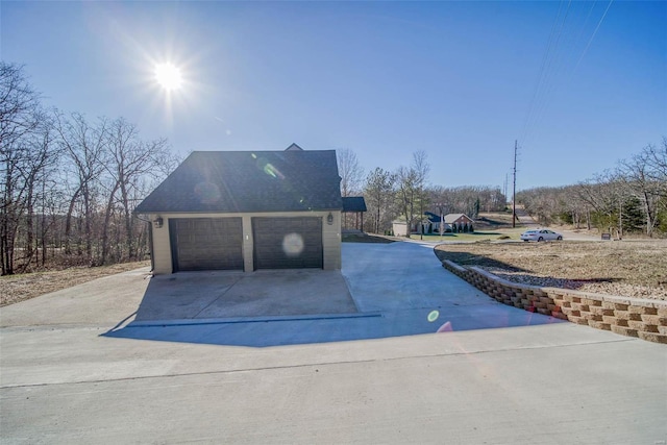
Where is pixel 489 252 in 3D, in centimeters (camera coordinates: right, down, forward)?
(810, 157, 1360)

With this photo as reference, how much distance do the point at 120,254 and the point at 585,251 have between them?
91.6 feet

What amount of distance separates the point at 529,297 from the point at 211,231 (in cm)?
992

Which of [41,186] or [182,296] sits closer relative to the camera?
[182,296]

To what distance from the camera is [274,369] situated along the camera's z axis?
11.4ft

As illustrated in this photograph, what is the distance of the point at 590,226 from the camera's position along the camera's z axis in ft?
117

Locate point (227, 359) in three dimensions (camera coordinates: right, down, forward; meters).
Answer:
(-1.54, 1.98, 3.80)

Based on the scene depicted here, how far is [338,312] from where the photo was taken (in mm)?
5805

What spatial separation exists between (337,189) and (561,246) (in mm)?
13565

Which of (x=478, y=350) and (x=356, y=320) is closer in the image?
(x=478, y=350)

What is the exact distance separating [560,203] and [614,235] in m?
20.3

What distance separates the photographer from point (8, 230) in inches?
595

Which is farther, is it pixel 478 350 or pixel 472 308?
pixel 472 308

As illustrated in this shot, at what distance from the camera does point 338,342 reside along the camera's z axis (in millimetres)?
4281

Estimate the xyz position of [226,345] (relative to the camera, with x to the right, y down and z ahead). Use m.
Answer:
(-1.75, 2.01, 4.29)

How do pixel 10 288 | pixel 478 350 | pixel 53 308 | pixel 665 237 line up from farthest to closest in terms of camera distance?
pixel 665 237 → pixel 10 288 → pixel 53 308 → pixel 478 350

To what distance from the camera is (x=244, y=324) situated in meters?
5.25

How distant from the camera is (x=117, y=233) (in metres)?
19.7

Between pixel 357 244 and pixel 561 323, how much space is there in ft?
48.9

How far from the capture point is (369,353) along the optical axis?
3807 millimetres

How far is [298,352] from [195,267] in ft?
25.1

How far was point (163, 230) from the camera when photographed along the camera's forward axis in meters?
9.66

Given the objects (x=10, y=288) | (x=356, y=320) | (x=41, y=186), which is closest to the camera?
(x=356, y=320)
